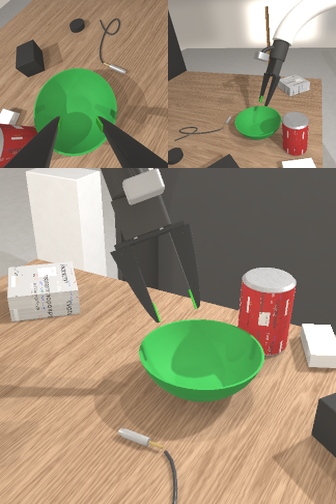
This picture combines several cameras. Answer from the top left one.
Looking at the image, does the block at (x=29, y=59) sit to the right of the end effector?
no
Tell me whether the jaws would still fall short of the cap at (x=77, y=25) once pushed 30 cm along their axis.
no
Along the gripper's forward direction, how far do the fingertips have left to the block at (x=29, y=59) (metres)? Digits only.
0.143
